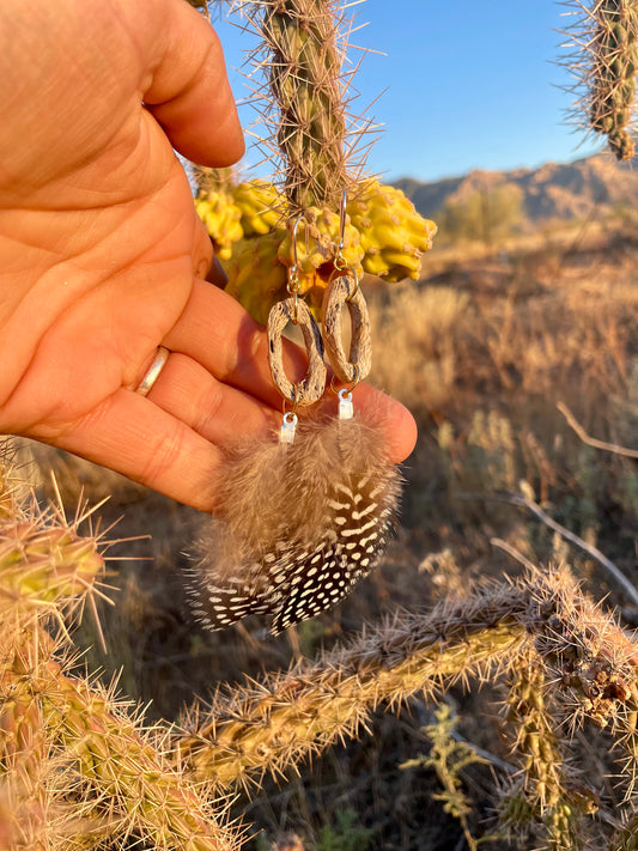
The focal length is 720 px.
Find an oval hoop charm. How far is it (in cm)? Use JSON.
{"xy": [359, 328], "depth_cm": 17.3}
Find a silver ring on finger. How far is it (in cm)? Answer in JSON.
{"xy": [153, 371], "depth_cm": 19.8}
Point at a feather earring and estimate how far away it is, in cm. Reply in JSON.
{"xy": [302, 485], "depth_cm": 16.4}
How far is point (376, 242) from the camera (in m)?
0.178
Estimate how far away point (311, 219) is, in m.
0.167
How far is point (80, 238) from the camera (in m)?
0.177
